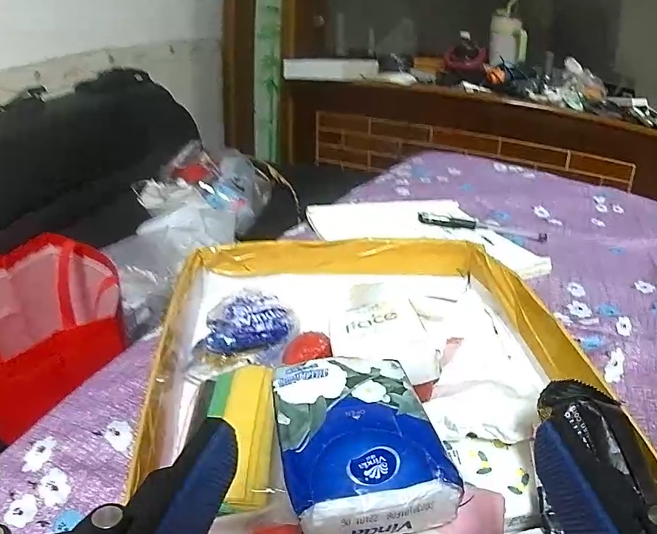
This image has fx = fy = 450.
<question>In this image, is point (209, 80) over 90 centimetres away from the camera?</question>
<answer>Yes.</answer>
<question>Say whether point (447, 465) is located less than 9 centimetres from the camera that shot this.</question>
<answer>No.</answer>
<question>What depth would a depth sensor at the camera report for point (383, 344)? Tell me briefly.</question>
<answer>21.1 centimetres.</answer>
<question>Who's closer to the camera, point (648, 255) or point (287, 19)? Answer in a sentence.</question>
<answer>It's point (648, 255).</answer>
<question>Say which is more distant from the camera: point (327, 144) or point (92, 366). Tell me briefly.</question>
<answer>Point (327, 144), by depth.</answer>
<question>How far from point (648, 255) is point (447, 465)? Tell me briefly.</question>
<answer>About 47.0 centimetres.</answer>
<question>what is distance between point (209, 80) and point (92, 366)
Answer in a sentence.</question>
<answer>It comes to 157.6 centimetres.</answer>
